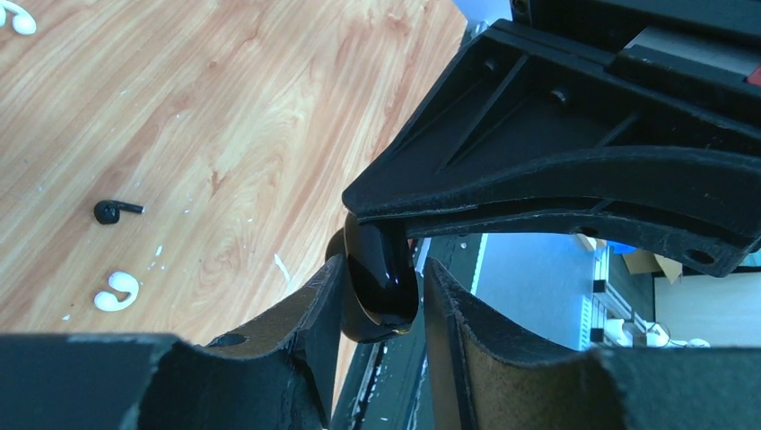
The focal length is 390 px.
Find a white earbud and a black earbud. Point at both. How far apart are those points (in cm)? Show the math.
White earbud: pixel (122, 281), depth ≈ 27.3 cm
Black earbud: pixel (107, 210), depth ≈ 27.8 cm
Difference across the image ≈ 5.3 cm
Depth difference = 27.8 − 27.3 = 0.5 cm
Straight-line distance = √(difference across the image² + depth difference²) = √(5.3² + 0.5²) = 5.3 cm
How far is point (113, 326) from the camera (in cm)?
27.5
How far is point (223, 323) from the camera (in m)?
0.324
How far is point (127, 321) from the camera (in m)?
0.281
